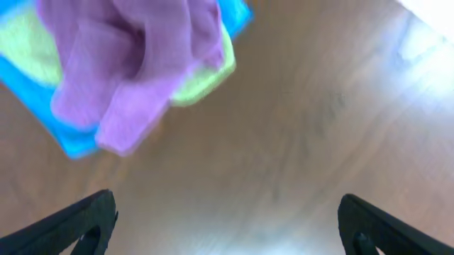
fingertips to the right of the blue cloth at [71, 138]? Answer: yep
So in this frame, is the green cloth at [202, 78] off to the left or the right of the gripper? Answer: left
In the image, should the blue cloth at [71, 138] move up or down to reach the green cloth at [202, 78]? Answer: up
